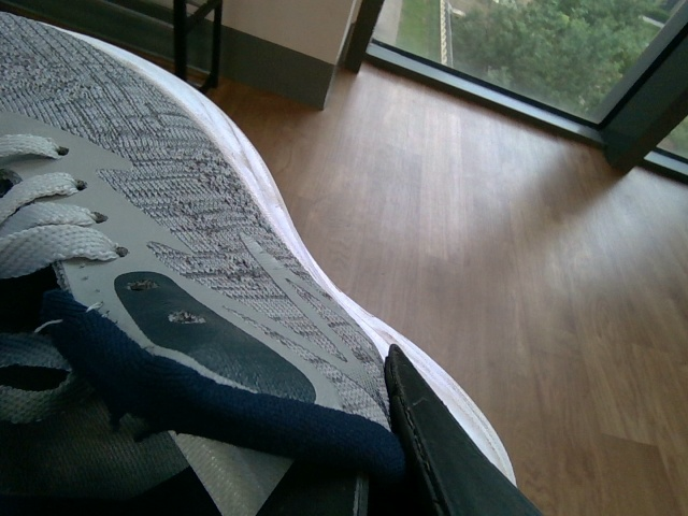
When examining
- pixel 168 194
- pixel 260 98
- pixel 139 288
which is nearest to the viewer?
pixel 139 288

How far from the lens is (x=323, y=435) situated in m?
0.060

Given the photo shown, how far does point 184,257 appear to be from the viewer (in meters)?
0.097

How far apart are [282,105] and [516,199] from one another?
0.638 meters

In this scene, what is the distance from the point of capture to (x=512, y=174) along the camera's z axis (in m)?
1.191

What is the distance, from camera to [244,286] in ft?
0.319

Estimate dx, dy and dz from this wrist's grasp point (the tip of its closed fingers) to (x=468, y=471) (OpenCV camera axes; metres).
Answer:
(0.010, 0.008, -0.038)

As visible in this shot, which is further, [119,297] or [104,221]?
[104,221]

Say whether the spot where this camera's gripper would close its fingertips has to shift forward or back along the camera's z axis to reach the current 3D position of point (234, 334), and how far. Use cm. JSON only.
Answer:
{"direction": "back", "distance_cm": 2.4}

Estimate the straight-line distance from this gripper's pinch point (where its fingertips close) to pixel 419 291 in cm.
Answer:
69.2

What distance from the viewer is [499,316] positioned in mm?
802

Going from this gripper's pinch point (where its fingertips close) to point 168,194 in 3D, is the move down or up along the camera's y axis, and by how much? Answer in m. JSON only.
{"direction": "up", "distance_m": 0.041}

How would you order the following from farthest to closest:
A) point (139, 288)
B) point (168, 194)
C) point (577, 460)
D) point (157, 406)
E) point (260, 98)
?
point (260, 98) > point (577, 460) > point (168, 194) > point (139, 288) > point (157, 406)

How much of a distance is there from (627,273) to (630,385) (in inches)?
14.32

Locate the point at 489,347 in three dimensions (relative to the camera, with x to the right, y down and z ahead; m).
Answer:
(0.254, 0.148, 0.746)

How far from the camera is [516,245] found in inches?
38.05

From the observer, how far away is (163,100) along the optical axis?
5.60 inches

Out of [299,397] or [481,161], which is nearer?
[299,397]

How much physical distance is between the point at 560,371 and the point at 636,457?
0.170 m

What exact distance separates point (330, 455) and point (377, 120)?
3.791ft

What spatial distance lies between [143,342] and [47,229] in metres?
0.036

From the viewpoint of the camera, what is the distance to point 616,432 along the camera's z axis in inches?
28.21

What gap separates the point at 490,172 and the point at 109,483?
46.34 inches

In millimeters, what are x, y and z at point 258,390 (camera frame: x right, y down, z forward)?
(-13, 19, 63)

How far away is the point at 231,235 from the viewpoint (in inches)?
4.39

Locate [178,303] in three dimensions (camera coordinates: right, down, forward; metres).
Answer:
(-0.031, 0.008, 0.080)

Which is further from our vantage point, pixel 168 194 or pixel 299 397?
pixel 168 194
